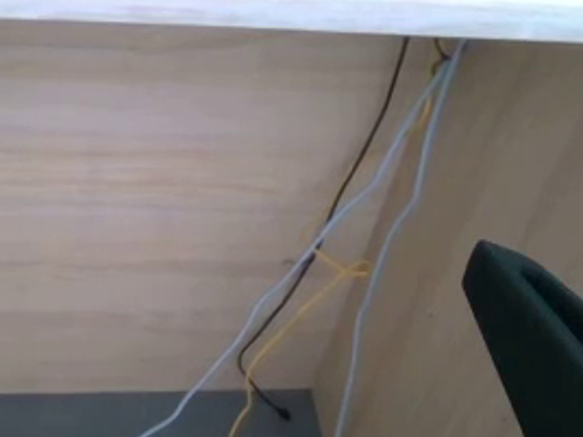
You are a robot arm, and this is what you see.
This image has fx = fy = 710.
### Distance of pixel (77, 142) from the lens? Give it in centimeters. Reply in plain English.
Depth: 92.2 centimeters.

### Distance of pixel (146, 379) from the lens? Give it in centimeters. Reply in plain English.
Depth: 126.3 centimeters.

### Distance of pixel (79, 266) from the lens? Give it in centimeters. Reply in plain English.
Depth: 106.0 centimeters.

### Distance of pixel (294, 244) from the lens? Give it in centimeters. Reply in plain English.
Depth: 111.4 centimeters.

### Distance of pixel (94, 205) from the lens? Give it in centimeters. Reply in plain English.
Depth: 99.1 centimeters.

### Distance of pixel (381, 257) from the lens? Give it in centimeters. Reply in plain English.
Depth: 109.0 centimeters.

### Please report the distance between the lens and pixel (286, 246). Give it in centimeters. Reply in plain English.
Roughly 111.4 centimeters from the viewpoint.

